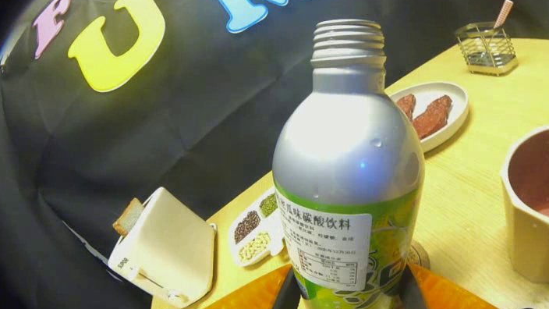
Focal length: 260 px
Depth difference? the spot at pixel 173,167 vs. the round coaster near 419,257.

about 438 mm

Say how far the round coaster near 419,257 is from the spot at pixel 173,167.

about 581 mm

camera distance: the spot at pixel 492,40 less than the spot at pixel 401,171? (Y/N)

N

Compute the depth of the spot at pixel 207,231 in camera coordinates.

about 437 mm

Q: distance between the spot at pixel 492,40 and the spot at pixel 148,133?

about 771 mm

